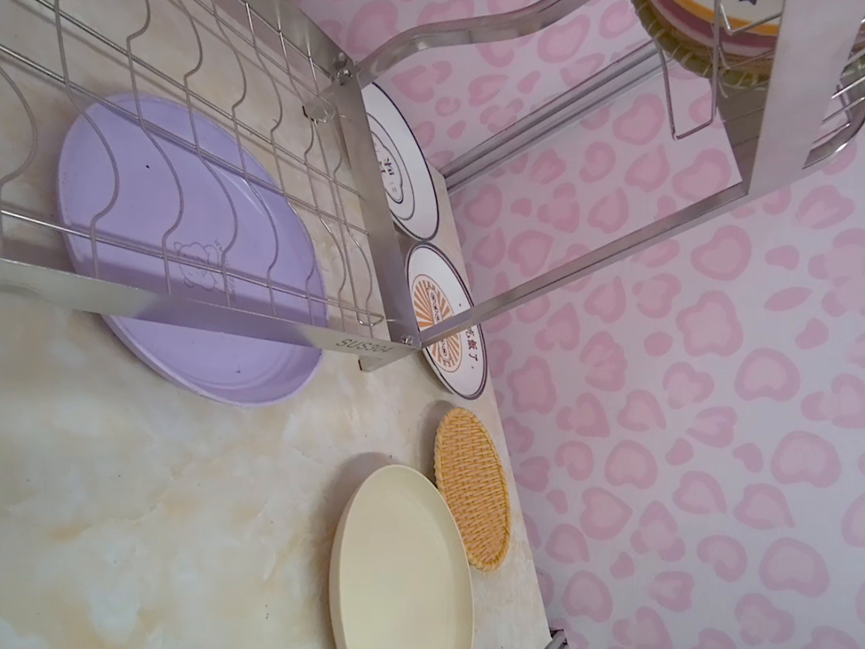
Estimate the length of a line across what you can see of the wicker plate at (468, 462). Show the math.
Physical size ≈ 17.7 cm
Opposite edges: (444, 416), (504, 557)
Apparent size = √((504 − 444)² + (557 − 416)²) = 153 px
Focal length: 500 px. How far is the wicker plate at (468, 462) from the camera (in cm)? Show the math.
Distance from the camera = focal length × physical size ÷ apparent size = 500 × 17.7 ÷ 153 = 57.8 cm
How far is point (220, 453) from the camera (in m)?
0.32
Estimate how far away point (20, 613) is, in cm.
21.2
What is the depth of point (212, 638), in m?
0.28
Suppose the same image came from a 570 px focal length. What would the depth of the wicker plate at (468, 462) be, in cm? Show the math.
Distance from the camera = focal length × physical size ÷ apparent size = 570 × 17.7 ÷ 153 = 65.9 cm
